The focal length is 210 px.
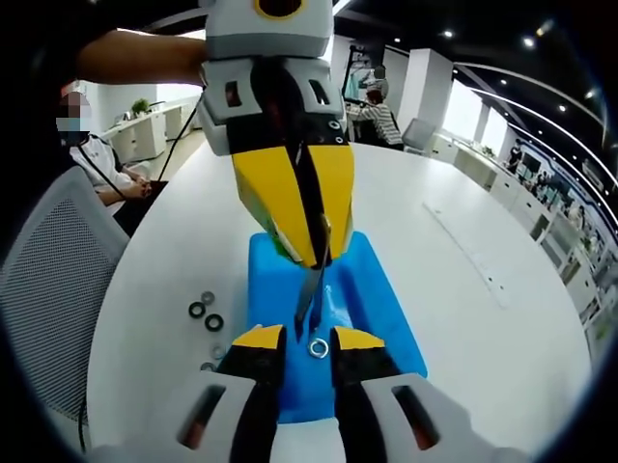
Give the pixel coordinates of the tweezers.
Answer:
(311, 294)

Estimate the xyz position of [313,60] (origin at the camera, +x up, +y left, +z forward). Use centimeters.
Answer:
(11.6, -0.2, 9.8)

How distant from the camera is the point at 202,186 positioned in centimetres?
35.9

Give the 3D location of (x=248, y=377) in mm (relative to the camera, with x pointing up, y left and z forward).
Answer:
(-52, 23, 59)

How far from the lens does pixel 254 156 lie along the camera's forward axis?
2.75 inches

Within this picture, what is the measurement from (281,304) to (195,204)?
0.779ft

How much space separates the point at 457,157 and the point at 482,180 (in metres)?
0.686

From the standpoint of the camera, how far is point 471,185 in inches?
26.43

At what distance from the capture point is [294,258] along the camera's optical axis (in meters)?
0.072

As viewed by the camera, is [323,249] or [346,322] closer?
[323,249]

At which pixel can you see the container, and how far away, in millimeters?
(377,300), 180 millimeters

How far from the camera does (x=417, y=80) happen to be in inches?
106.79

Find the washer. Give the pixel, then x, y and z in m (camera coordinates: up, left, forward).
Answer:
(318, 348), at (-0.104, -0.007, 0.166)

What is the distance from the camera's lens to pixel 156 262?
0.682 feet

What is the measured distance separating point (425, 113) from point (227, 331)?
4532mm

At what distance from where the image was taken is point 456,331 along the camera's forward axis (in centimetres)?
18.5

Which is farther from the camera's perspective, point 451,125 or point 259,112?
point 451,125

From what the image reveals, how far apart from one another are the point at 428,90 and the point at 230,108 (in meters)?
4.496

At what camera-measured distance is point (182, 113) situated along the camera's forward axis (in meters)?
2.725

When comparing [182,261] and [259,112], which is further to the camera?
[182,261]
